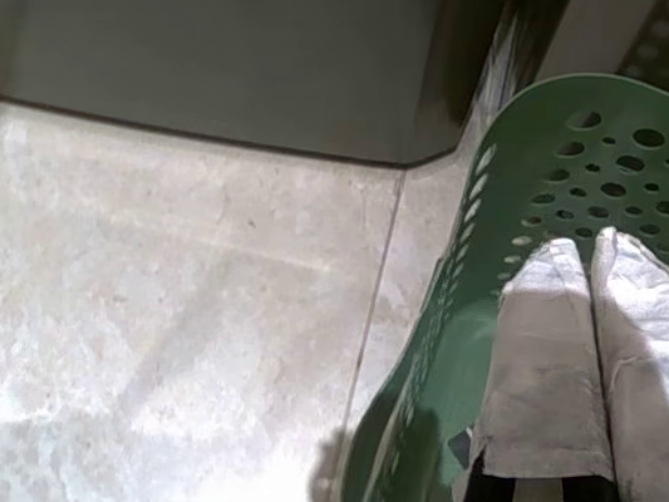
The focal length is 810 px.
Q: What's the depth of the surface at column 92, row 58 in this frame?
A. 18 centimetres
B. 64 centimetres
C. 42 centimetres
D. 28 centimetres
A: B
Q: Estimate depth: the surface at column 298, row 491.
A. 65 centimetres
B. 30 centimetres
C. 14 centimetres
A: A
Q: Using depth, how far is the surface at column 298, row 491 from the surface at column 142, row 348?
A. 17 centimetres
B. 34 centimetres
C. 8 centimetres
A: A
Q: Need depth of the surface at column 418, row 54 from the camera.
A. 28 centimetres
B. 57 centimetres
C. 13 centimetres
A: B
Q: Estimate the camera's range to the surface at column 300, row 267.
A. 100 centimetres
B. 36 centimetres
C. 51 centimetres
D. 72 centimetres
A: D
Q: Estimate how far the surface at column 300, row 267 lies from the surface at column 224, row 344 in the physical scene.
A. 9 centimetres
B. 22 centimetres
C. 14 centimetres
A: A
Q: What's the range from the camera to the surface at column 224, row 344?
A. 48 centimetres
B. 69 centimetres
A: B
